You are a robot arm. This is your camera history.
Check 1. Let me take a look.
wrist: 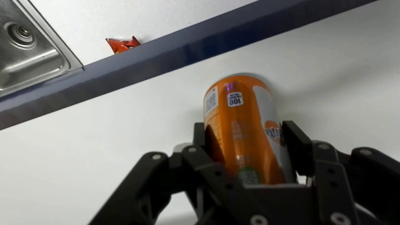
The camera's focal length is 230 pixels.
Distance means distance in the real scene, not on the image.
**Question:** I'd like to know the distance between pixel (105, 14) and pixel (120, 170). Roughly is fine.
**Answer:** 28 inches or so.

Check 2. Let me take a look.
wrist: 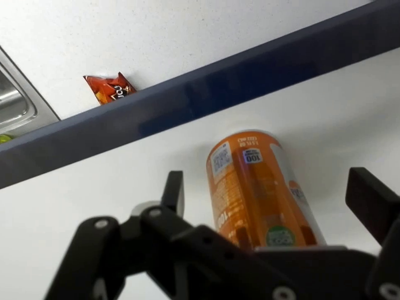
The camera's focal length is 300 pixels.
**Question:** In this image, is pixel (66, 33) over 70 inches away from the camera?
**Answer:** No

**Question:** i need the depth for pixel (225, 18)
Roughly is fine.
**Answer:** I'd estimate 31 inches.

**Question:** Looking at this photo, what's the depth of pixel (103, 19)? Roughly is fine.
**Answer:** Close to 30 inches.

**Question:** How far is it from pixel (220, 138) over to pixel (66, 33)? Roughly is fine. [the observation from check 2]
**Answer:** Roughly 29 inches.

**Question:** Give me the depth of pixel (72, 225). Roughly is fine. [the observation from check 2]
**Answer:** Roughly 10 inches.

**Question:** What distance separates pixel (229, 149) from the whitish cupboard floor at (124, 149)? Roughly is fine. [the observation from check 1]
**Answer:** I'd say 5 inches.

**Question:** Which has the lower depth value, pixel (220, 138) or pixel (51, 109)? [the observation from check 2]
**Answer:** Pixel (220, 138) is nearer the lens.

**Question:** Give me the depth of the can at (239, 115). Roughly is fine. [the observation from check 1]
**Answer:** 6 inches, roughly.

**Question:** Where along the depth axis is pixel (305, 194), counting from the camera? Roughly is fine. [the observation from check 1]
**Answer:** Maybe 4 inches.

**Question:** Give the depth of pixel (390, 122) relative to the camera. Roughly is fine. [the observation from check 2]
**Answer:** 8 inches.

